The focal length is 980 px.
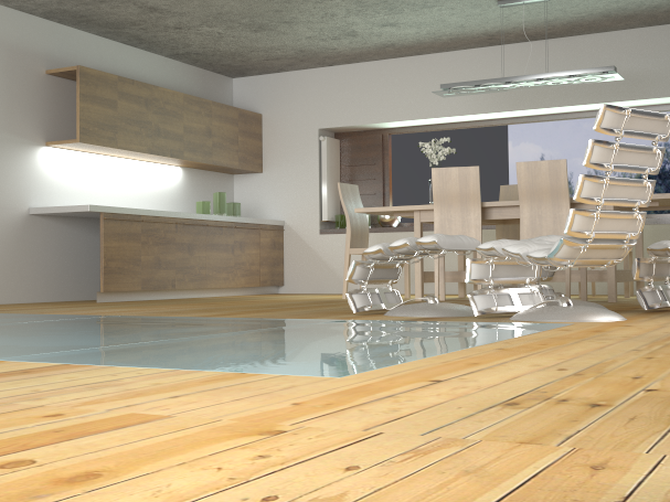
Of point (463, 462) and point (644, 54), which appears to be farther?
point (644, 54)

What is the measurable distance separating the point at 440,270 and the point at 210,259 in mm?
2556

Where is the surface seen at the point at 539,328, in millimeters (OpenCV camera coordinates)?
(841, 319, 4122)

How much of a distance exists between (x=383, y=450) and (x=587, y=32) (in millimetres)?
8581

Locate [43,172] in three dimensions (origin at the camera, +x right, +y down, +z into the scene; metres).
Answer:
(-2.50, -0.67, 8.24)

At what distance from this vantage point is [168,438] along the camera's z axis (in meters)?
1.44

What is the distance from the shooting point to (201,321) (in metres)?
4.82

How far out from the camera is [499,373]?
2.35 m

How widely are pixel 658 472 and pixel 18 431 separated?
0.93 meters

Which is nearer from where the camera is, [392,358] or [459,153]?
[392,358]

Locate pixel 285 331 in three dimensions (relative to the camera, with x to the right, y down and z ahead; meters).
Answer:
(-0.20, 0.33, 3.99)

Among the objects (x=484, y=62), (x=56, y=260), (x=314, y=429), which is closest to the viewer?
(x=314, y=429)

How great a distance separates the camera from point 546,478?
1175 mm

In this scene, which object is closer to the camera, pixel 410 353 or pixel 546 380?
pixel 546 380

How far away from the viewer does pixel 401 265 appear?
5.74 meters

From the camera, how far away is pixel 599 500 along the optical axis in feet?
3.50

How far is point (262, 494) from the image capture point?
3.55 feet

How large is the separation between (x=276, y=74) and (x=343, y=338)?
762 cm

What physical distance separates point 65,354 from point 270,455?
1.75 metres

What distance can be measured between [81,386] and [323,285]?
8446 millimetres

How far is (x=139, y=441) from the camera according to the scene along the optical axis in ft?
4.64

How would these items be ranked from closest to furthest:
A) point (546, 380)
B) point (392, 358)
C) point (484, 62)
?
point (546, 380), point (392, 358), point (484, 62)

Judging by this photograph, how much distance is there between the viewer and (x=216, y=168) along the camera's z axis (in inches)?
406
